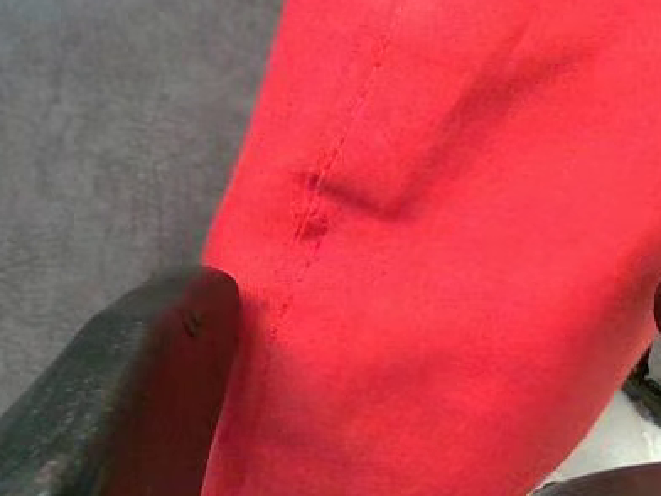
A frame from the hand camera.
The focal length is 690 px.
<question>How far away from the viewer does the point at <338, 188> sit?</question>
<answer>3.6 inches</answer>
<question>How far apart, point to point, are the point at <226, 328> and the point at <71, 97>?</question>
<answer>11.2 inches</answer>
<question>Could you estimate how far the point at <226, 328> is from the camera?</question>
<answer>3.5 inches</answer>
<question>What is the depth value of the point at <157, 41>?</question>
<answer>13.7 inches</answer>
